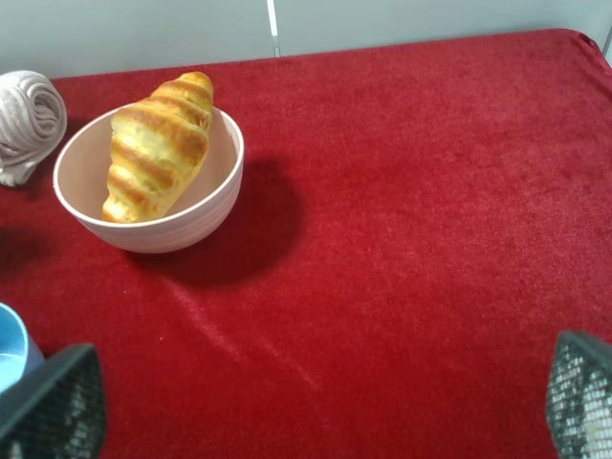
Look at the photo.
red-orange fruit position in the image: not in the image
